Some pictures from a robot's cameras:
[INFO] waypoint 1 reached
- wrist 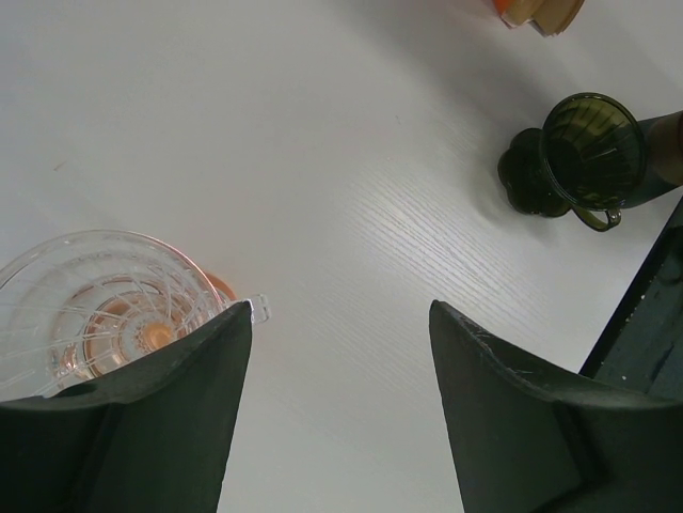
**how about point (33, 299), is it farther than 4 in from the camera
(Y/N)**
Y

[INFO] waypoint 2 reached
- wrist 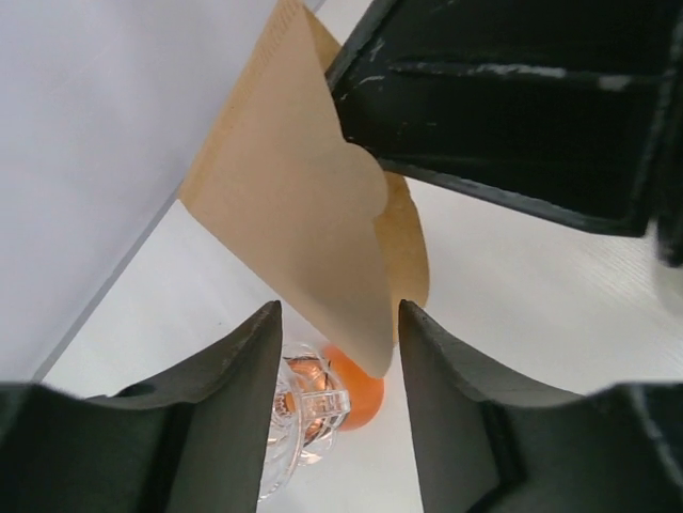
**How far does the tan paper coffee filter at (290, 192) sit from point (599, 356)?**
About 13.9 in

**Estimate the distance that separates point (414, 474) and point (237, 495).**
About 14.6 in

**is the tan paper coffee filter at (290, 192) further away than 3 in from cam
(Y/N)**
Y

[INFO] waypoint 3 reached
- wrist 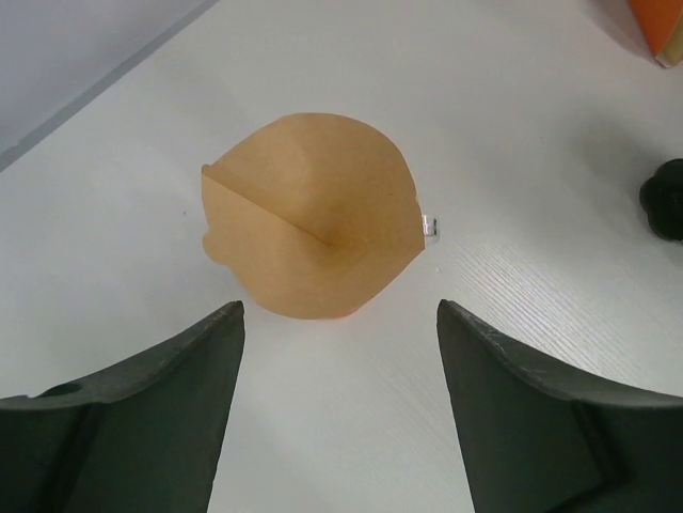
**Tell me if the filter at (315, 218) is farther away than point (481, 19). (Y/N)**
N

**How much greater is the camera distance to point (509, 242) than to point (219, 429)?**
About 12.5 in

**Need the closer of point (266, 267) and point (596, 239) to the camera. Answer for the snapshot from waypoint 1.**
Point (266, 267)

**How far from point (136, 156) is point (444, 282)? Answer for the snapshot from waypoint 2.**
About 15.9 in

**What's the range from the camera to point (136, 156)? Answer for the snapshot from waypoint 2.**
About 20.5 in

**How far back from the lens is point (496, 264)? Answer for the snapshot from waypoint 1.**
About 16.8 in

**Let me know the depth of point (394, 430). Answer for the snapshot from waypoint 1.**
About 15.7 in

